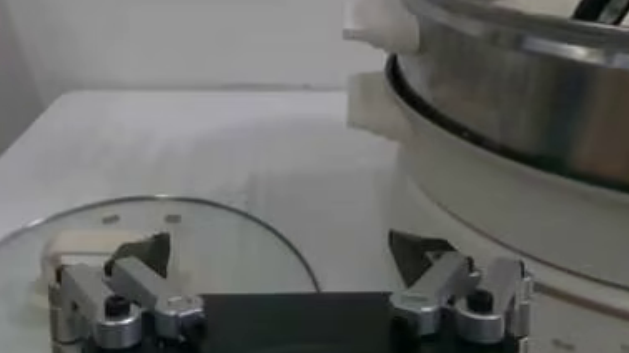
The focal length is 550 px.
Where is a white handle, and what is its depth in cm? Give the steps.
Location: (378, 19)
Edges: (345, 15), (416, 23)
Size in pixels = sqrt((416 - 345)^2 + (23 - 15)^2) = 71 px
Real size ≈ 4.5 cm
Distance = focal length * real size / size in pixels = 550 * 4.5 / 71 = 34.9 cm
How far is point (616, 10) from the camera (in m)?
0.28
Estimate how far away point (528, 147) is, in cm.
26.3
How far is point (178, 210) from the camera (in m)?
0.48
